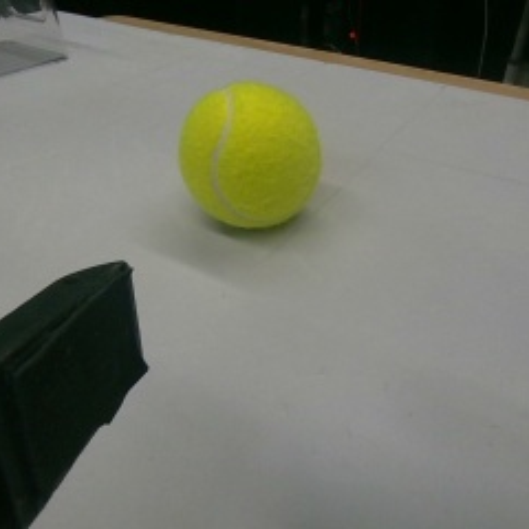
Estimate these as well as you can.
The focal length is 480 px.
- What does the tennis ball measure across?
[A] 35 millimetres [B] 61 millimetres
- [B]
